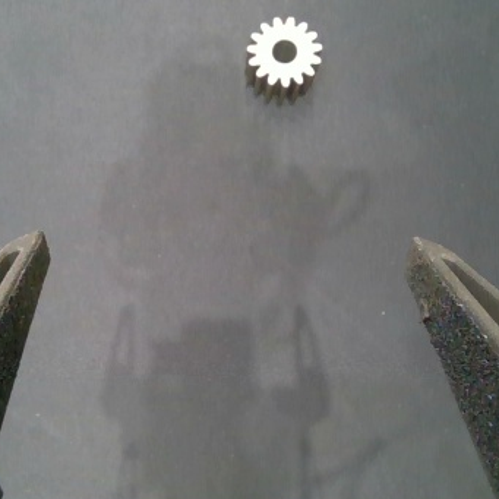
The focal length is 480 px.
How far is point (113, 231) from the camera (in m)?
0.294
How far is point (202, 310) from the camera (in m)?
0.286
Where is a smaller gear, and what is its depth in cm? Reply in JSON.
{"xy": [283, 60], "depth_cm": 28.7}
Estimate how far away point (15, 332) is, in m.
0.100
